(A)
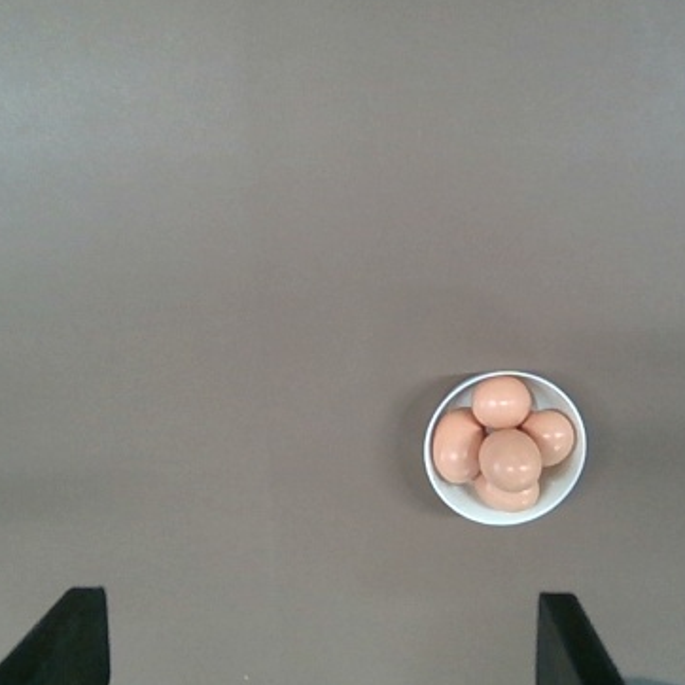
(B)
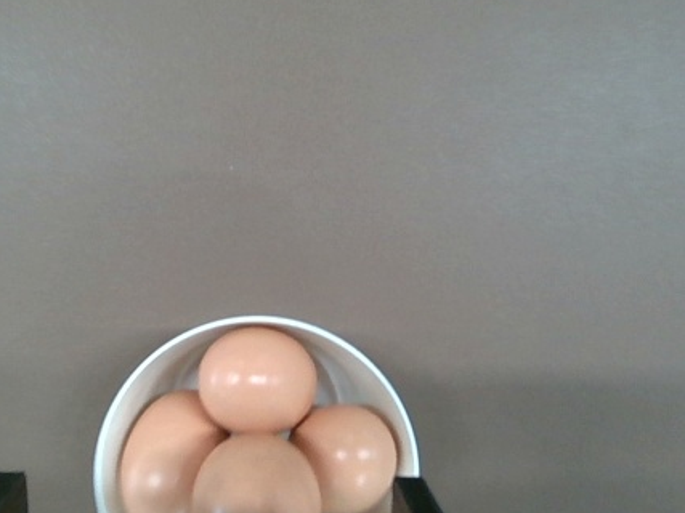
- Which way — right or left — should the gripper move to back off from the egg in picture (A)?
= left
